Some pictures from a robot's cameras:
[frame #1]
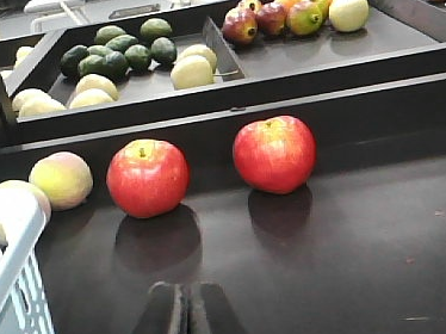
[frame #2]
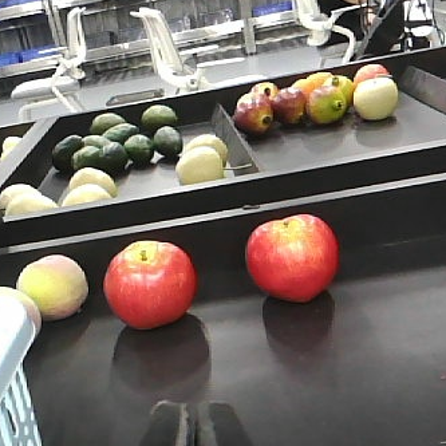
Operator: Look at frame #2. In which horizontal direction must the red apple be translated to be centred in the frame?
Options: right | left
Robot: left
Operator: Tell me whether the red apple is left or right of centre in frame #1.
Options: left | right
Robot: left
